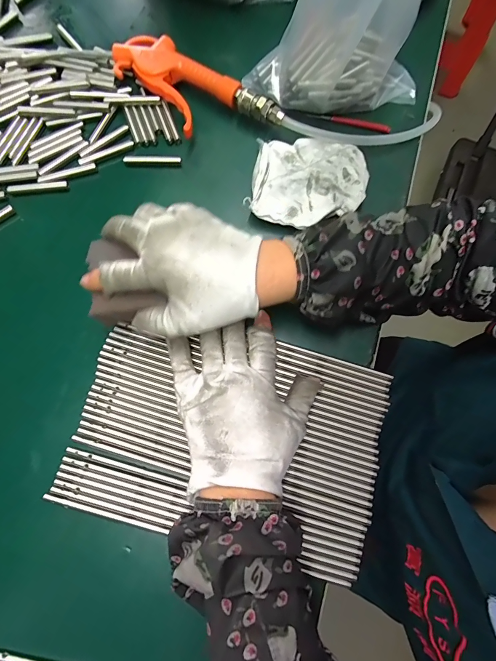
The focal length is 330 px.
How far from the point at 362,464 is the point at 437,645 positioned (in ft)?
0.373

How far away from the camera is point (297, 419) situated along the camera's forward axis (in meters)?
0.261

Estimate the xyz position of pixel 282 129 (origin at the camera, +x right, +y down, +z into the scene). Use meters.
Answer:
(0.036, -0.208, 0.344)

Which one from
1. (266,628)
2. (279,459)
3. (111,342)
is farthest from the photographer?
(111,342)

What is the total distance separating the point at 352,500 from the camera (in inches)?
10.71

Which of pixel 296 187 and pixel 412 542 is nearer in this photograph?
pixel 412 542

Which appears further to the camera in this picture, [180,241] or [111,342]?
[111,342]

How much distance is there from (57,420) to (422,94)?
1.645 feet

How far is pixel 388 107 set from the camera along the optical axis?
37.2 cm

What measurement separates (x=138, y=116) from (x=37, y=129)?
0.346 ft

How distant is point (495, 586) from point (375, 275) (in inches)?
7.53

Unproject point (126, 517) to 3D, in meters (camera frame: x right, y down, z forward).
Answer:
(-0.097, 0.150, 0.266)

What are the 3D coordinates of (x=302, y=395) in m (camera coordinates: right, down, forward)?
(0.044, 0.053, 0.271)

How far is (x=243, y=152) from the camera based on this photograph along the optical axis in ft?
1.183

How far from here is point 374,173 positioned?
1.116 ft

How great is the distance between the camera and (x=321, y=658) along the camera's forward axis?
19.5 cm

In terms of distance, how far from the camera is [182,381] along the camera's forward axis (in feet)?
0.895

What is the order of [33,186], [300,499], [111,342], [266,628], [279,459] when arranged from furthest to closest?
[33,186]
[111,342]
[300,499]
[279,459]
[266,628]

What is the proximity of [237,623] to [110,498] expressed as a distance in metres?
0.136

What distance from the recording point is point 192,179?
0.355 meters

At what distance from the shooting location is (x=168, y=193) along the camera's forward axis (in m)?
0.354

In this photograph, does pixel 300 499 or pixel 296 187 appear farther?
pixel 296 187

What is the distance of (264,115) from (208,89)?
0.069m
